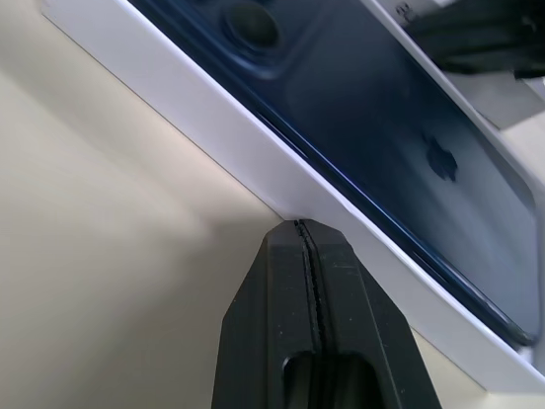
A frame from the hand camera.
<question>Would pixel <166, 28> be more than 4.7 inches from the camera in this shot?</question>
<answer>No</answer>
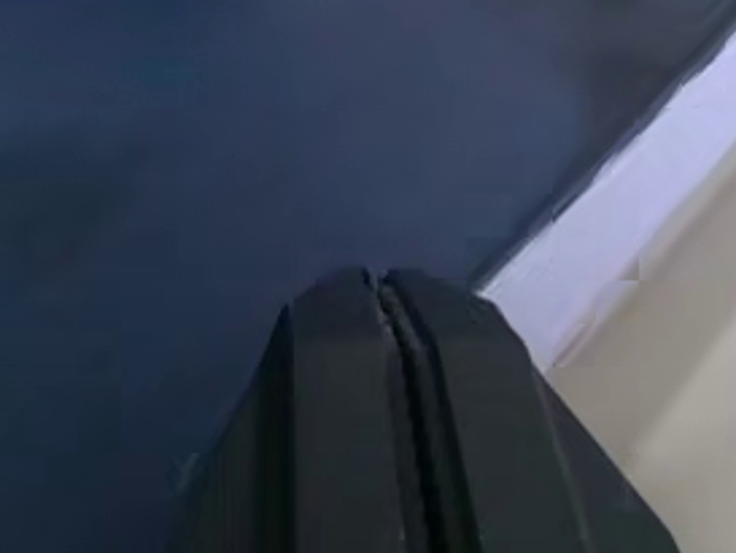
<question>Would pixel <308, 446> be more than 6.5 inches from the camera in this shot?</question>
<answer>No</answer>
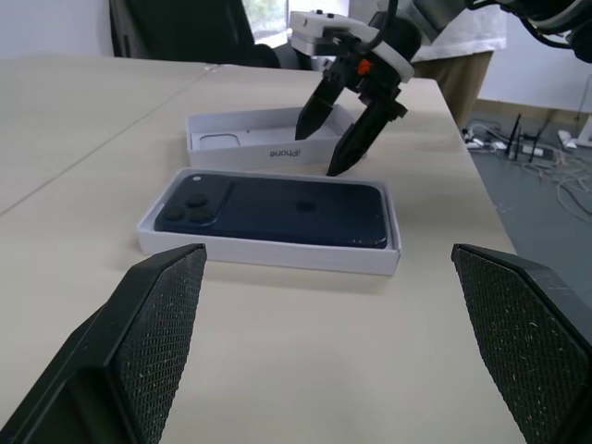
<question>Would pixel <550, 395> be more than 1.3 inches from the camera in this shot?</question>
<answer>Yes</answer>
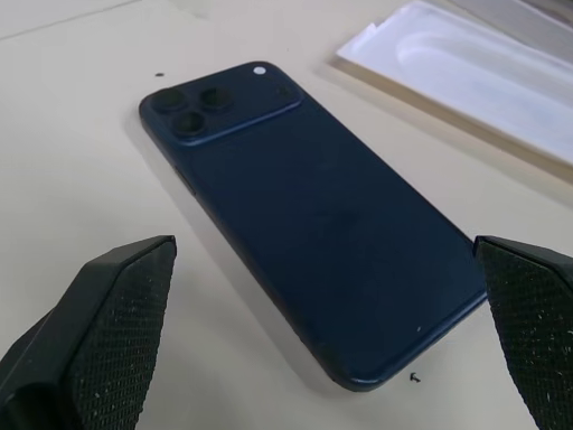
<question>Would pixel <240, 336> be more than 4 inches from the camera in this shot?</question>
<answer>Yes</answer>
